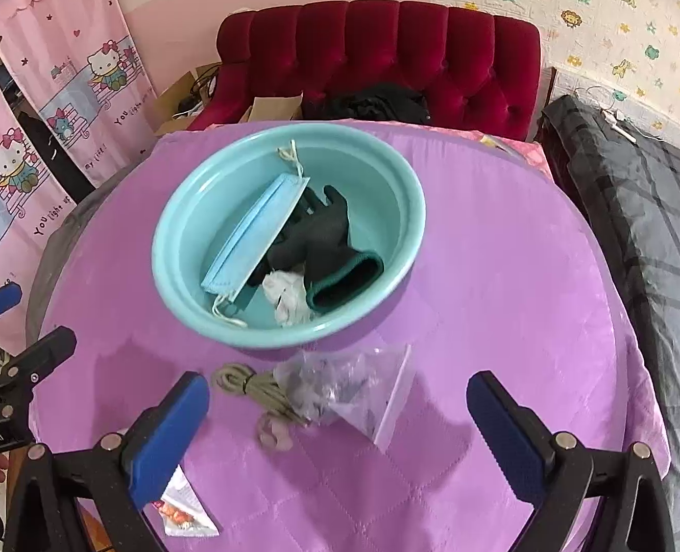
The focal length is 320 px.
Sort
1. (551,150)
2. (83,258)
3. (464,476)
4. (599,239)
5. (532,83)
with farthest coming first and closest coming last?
(551,150) > (532,83) > (599,239) > (83,258) > (464,476)

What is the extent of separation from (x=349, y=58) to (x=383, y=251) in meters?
0.966

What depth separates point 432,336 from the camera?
0.296 metres

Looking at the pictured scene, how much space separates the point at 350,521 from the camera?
215 mm

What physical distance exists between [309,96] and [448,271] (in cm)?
101.4

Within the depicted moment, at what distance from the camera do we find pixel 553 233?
336 millimetres

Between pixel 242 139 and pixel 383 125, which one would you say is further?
pixel 383 125

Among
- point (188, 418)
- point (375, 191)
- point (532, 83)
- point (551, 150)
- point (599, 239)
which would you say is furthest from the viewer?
point (551, 150)

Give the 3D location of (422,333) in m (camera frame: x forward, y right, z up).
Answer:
(0.299, 0.082, -0.057)

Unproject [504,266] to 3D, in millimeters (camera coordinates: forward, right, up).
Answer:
(323, 187, 12)

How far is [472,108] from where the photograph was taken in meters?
0.965

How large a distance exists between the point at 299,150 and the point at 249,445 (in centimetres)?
33.4

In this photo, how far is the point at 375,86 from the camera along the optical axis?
92.7 cm

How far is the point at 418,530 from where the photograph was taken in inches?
7.96

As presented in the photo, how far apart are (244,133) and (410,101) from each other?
2.095 ft

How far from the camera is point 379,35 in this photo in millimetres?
859

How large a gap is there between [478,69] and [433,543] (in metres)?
1.236

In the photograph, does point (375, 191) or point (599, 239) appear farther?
point (599, 239)

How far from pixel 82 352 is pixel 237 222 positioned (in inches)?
11.73

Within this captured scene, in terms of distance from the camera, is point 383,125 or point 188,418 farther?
point 383,125

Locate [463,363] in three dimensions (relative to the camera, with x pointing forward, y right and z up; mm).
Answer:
(277, 119, -84)

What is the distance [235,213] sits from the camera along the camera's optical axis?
380mm

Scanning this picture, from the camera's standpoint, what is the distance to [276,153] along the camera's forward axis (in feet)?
1.195
